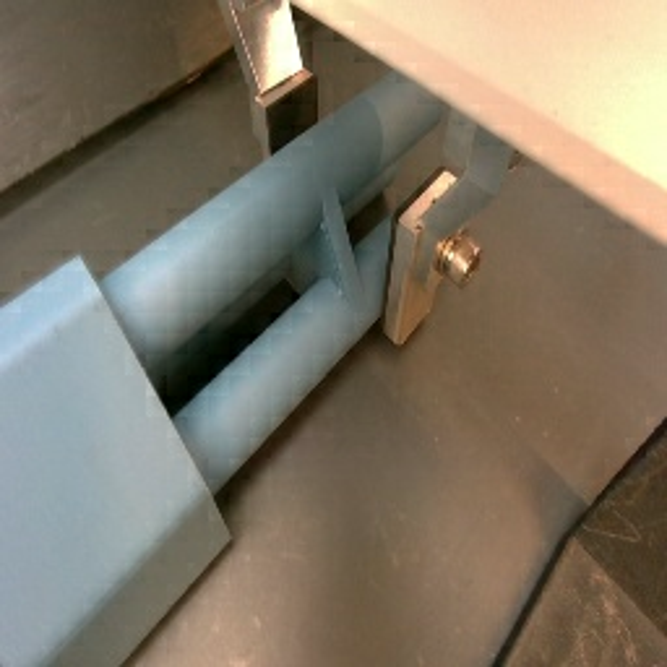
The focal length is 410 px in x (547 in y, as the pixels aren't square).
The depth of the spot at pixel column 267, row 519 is 5 inches.
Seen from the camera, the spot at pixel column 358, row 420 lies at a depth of 5 inches.
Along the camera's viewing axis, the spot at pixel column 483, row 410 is 5 inches out.
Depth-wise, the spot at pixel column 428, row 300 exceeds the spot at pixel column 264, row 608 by 1 inch.
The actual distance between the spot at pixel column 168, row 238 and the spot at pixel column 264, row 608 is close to 3 inches.
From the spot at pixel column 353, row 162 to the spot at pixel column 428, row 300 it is 2 inches.
